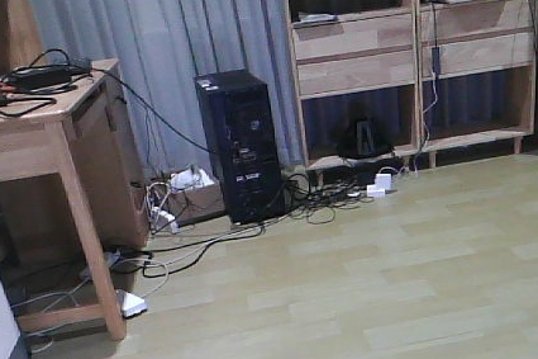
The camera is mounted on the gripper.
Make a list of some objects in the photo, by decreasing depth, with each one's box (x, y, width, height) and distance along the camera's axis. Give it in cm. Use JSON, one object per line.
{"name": "white power adapter", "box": [375, 173, 19, 19], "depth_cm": 294.9}
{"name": "black computer tower", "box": [195, 70, 91, 153], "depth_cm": 263.2}
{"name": "white power adapter", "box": [115, 289, 33, 29], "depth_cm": 215.2}

